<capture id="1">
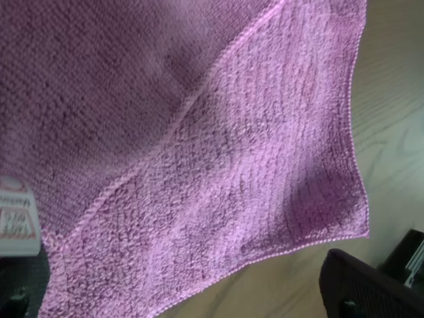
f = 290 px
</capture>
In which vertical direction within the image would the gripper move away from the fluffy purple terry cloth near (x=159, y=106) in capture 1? down
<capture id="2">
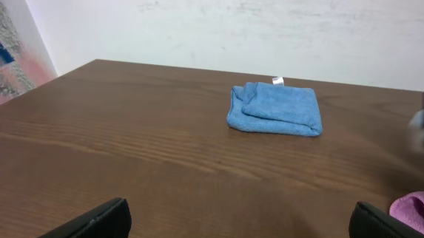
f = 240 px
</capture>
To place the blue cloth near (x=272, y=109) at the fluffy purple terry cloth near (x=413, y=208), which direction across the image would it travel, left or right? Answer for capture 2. right
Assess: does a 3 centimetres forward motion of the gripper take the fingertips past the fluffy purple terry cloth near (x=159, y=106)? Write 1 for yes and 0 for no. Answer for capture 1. 0
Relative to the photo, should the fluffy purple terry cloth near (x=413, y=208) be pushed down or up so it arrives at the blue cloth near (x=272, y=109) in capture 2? up
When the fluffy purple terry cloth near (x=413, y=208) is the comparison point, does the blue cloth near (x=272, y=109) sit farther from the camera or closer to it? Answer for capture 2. farther
